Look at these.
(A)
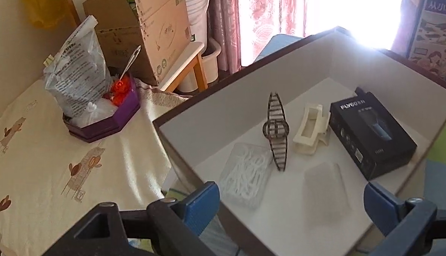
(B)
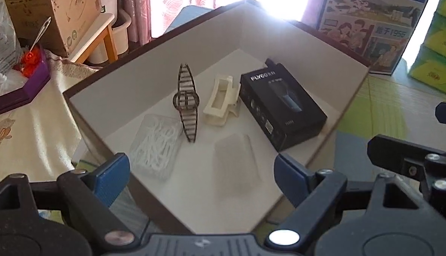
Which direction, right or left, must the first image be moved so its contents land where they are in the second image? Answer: left
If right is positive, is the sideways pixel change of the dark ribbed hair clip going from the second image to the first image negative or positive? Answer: positive
